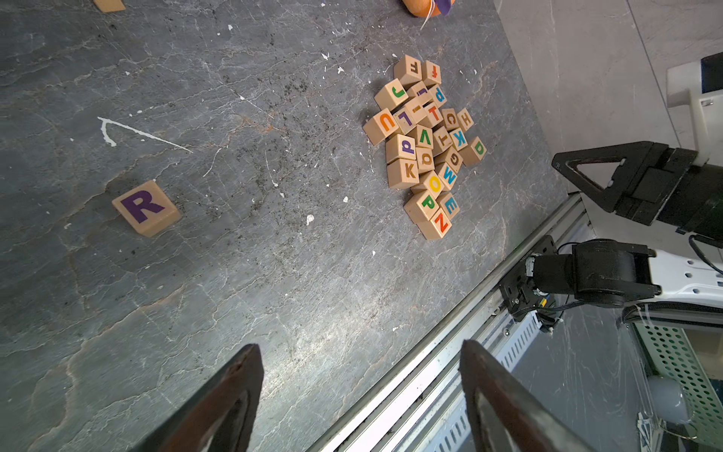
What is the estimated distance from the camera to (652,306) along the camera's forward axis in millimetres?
592

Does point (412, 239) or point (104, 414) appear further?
point (412, 239)

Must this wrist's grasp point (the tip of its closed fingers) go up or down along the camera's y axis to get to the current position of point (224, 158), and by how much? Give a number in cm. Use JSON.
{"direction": "up", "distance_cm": 10.5}

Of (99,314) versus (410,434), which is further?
(410,434)

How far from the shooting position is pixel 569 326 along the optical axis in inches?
19.89

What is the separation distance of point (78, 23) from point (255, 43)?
0.145 metres

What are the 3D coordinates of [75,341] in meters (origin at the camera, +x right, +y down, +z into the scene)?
(-0.208, 0.085, 0.184)

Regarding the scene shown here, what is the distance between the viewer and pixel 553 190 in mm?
578

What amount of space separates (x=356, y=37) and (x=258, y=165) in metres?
0.238

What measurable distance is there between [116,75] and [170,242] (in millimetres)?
146

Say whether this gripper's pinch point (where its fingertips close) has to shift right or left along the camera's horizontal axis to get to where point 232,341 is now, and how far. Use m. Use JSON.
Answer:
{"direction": "left", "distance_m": 0.117}

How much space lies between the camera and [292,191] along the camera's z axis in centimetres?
28.0

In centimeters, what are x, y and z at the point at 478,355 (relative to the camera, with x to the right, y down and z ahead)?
(3.8, 4.2, 8.2)

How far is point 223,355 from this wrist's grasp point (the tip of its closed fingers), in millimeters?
191

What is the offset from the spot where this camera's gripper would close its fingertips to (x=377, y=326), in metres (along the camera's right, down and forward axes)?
(0.020, 0.072, 0.208)

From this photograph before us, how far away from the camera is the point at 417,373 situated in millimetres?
317

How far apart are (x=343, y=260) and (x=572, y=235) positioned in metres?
0.574

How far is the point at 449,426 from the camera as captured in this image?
1.062 feet

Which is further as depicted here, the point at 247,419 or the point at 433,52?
the point at 433,52

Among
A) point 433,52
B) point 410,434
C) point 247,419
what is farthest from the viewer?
point 433,52

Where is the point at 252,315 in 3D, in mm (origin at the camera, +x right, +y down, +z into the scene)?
(-103, 88, 242)

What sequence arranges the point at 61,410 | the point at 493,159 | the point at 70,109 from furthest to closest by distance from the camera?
the point at 493,159, the point at 70,109, the point at 61,410

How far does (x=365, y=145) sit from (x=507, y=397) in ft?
1.010

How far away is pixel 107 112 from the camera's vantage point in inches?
8.45

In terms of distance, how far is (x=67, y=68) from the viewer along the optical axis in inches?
8.14

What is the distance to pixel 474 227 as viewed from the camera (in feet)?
1.378

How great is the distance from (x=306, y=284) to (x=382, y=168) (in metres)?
0.175
